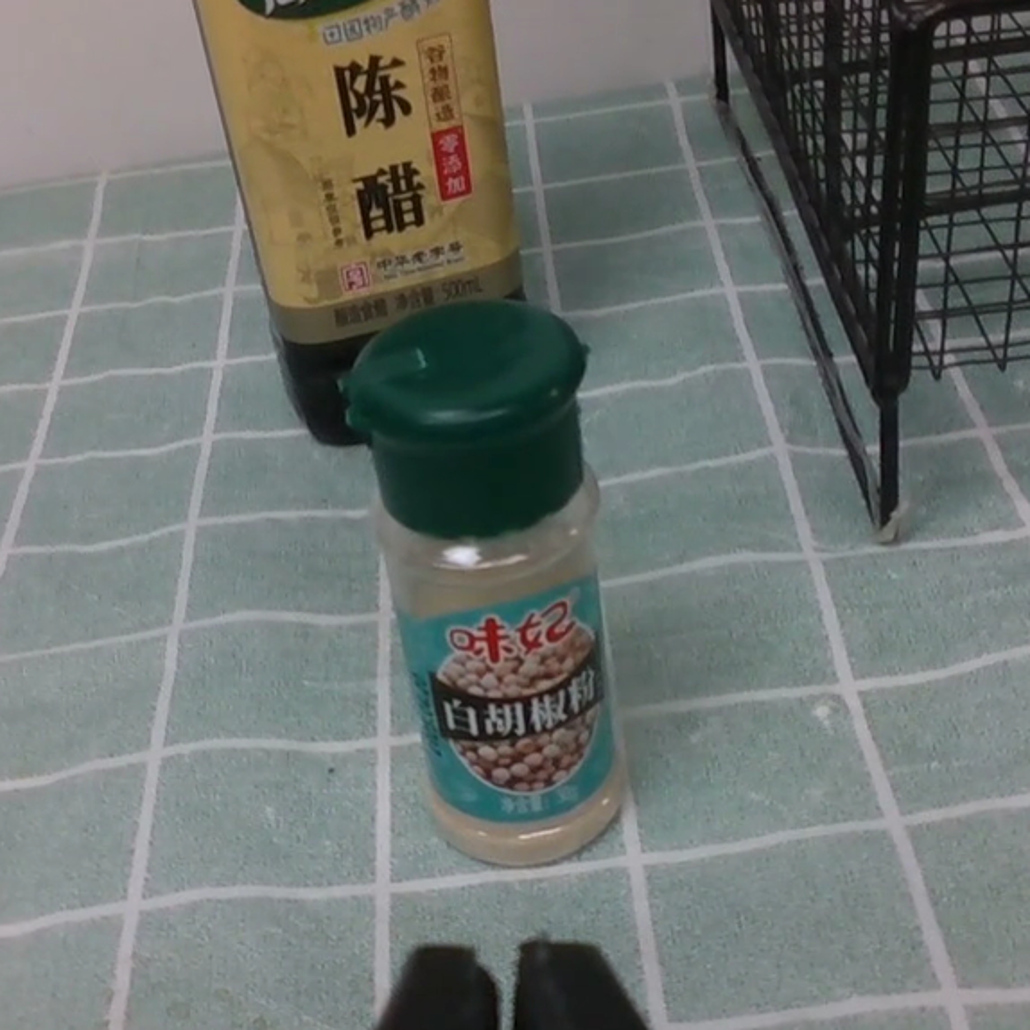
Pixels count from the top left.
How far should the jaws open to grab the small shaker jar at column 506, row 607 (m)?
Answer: Around 0.035m.
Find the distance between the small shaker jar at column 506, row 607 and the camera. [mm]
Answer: Around 268mm.
